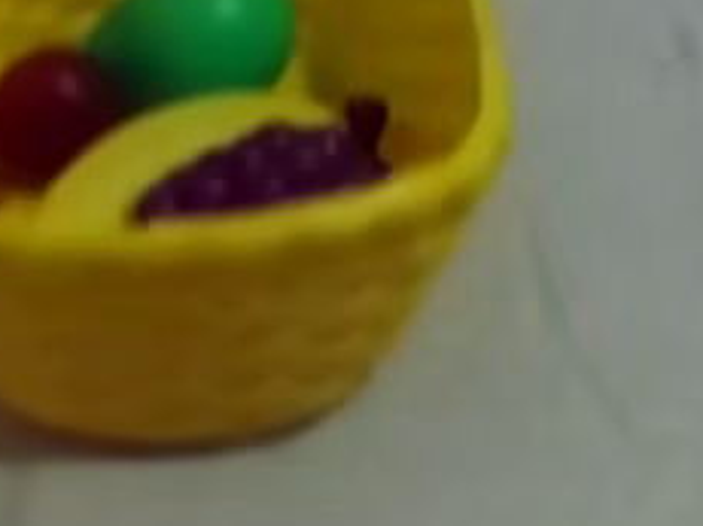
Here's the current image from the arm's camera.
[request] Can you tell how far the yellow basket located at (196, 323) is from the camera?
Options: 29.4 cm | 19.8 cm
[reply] 29.4 cm
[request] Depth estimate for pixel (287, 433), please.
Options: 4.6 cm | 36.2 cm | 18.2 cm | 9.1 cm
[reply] 36.2 cm
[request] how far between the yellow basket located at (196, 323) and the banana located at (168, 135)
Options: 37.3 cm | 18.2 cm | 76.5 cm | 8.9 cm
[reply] 8.9 cm
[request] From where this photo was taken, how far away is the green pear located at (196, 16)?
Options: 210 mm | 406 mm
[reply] 406 mm
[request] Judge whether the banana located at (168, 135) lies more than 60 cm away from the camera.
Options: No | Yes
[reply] No
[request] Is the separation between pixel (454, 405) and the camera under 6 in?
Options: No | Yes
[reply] No
